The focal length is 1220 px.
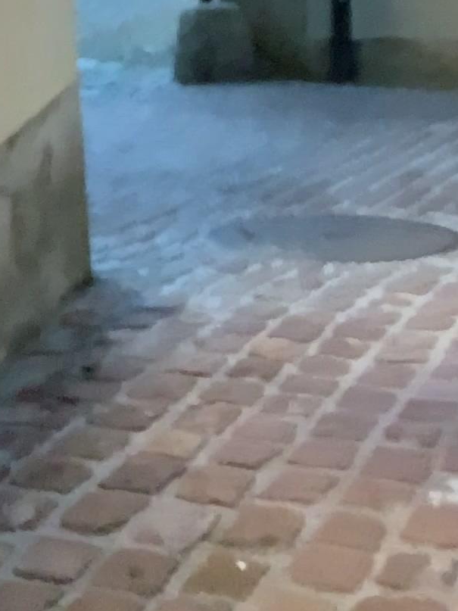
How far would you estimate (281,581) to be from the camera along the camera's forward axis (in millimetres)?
1537

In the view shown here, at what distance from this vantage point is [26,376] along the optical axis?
86.7 inches

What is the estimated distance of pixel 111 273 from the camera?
2.86 m

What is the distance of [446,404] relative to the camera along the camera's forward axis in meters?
2.04

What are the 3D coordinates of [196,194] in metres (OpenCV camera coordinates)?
(-0.10, -0.34, 3.79)

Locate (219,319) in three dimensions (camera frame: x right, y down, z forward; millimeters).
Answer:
(-19, 27, 2525)

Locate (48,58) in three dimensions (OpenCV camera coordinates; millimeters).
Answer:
(-365, -497, 2460)

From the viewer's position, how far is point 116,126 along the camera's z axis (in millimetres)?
4873

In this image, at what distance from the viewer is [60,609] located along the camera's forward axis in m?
1.51

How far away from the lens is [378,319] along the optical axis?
252 cm

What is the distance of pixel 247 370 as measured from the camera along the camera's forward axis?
2.23 meters

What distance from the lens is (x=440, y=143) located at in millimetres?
4757
